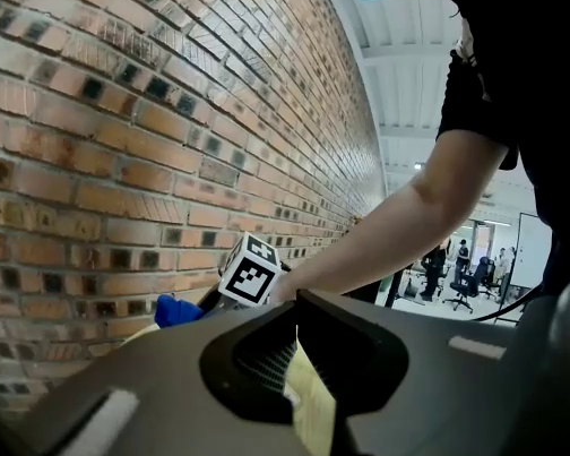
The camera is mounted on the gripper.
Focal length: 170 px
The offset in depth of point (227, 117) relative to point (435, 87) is -31.9 in.
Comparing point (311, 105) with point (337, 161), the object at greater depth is point (337, 161).
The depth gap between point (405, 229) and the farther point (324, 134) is 24.9 in.
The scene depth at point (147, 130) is 10.5 in.
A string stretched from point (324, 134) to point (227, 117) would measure 24.0 in.
